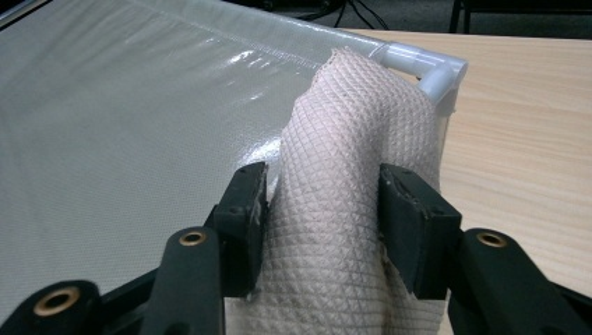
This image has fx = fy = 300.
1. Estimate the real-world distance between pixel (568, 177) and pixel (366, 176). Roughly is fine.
29 centimeters
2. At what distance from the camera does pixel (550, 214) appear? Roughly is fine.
26 centimeters
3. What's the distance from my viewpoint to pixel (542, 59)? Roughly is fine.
36 centimeters
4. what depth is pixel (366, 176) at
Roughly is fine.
9 centimeters
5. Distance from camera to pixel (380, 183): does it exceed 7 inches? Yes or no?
no
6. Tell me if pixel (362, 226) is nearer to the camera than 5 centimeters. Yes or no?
no
